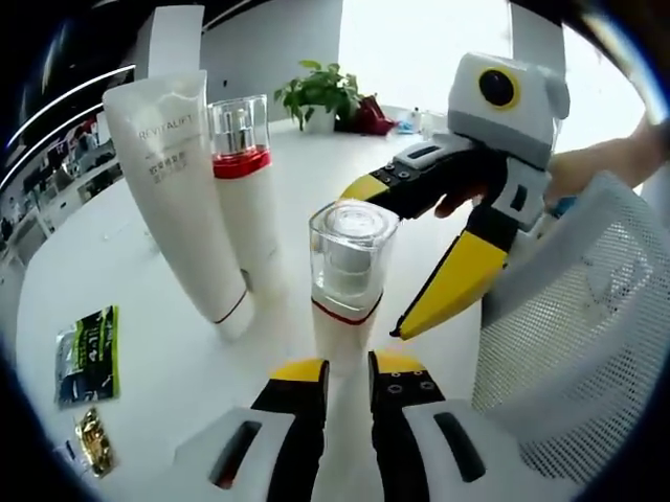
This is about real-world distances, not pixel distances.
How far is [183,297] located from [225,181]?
0.482ft

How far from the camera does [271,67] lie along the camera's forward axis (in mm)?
1949

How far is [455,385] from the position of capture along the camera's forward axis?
0.132 m

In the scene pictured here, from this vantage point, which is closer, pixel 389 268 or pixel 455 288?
pixel 455 288

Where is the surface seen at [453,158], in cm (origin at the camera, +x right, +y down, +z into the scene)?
(6.8, -5.5, 11.1)

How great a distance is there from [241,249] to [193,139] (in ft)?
0.269

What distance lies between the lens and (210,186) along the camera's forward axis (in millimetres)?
105

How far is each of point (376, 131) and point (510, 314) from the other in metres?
0.925

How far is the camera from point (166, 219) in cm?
8.2

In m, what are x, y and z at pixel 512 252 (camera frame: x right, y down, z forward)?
(0.073, 0.001, 0.072)

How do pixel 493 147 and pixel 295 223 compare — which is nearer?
pixel 493 147

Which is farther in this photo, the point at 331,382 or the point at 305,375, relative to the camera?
the point at 331,382

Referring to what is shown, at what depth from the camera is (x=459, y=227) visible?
309 mm

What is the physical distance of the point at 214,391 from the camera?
12.0 cm

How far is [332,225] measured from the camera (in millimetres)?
78

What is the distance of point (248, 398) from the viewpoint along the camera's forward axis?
12.2 cm

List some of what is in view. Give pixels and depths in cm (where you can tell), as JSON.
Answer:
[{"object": "white tube", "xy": [177, 188], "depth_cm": 8.3}, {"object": "clear-capped bottle", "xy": [351, 282]}, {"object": "bench", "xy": [156, 345]}, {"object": "leafy green potted plant", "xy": [320, 104], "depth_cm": 75.6}, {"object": "green printed sachet", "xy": [88, 341]}, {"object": "round white table", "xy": [126, 314]}]

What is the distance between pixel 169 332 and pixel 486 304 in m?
0.323
